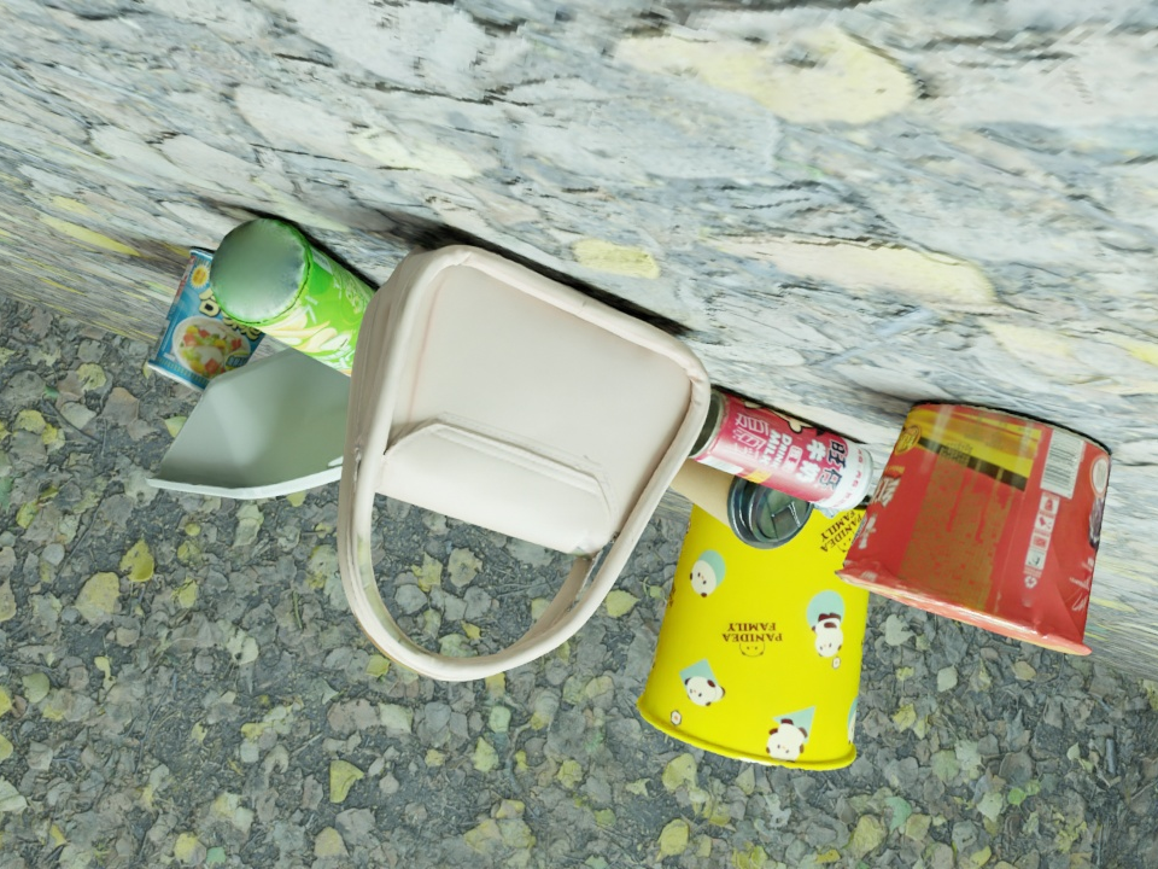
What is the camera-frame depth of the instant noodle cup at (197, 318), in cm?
96.8
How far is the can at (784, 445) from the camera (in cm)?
80.5
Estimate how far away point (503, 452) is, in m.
0.584
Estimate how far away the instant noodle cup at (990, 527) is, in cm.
61.7
